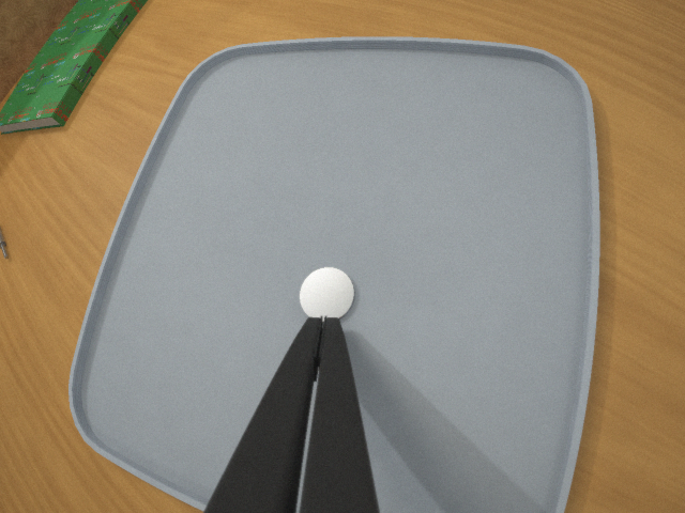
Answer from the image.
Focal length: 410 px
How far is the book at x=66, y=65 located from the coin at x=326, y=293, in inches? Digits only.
13.9
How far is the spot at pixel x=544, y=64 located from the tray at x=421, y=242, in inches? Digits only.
5.0
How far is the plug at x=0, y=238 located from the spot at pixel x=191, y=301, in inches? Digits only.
8.7
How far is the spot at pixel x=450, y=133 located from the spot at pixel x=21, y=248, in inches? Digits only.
12.3
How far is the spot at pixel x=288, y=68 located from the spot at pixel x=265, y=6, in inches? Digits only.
3.5
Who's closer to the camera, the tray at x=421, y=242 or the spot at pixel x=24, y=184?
tray at x=421, y=242
